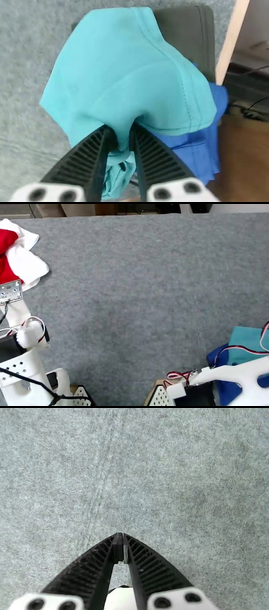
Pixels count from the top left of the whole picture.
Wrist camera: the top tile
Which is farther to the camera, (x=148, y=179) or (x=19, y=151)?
(x=19, y=151)

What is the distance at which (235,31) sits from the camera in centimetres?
23.8

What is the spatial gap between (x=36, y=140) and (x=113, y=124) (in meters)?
0.190

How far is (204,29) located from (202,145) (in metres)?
0.137

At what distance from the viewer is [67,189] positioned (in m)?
0.075

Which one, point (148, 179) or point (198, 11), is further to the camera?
point (198, 11)

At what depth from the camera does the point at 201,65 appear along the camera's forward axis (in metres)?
0.236

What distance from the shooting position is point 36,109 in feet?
0.879

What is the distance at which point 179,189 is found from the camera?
7.5 cm

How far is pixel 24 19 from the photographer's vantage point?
0.262 metres

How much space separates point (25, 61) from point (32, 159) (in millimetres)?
139

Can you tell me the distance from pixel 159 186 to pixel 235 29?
233mm

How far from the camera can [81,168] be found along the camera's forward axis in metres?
0.089

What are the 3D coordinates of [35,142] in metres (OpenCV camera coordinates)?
(-0.137, 0.063, 0.271)

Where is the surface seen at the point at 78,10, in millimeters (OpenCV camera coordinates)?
(-72, -116, 255)

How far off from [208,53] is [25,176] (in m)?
0.302

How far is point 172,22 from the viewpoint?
0.235 meters

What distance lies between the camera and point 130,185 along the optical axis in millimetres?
261

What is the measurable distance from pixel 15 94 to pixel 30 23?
0.329 feet

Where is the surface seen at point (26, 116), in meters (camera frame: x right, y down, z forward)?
(-0.149, 0.026, 0.270)
